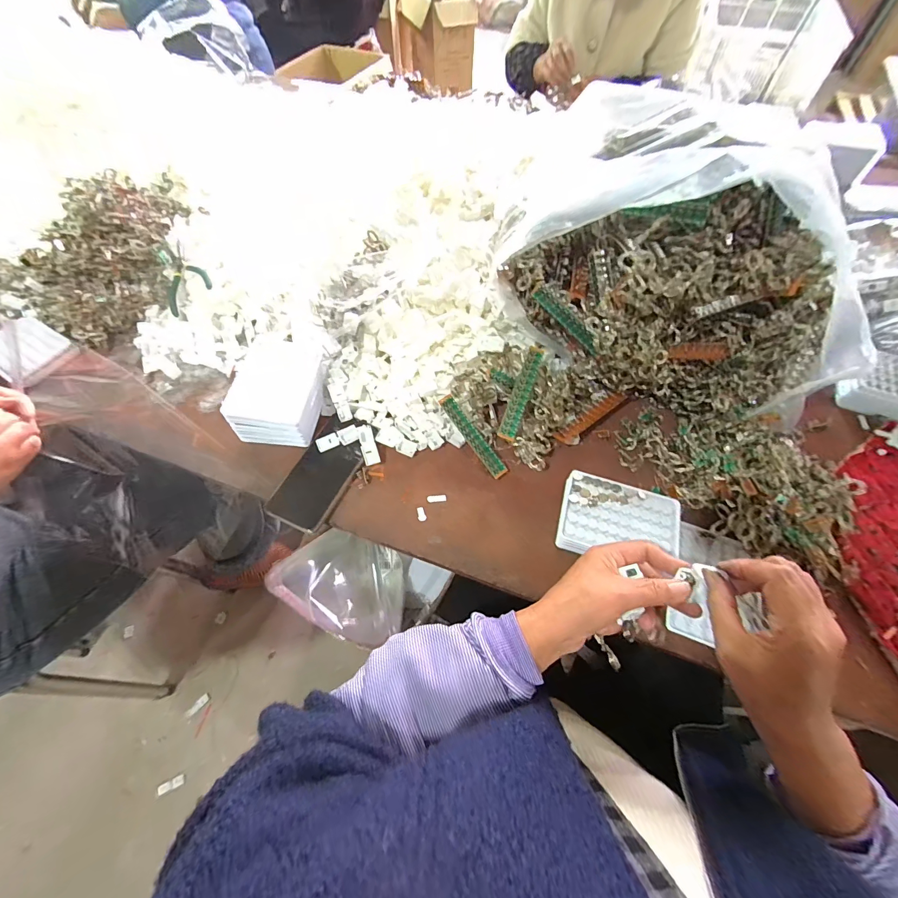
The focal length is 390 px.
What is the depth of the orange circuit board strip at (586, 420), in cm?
53.7
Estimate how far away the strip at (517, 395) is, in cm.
50.3
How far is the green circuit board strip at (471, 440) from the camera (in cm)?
51.3
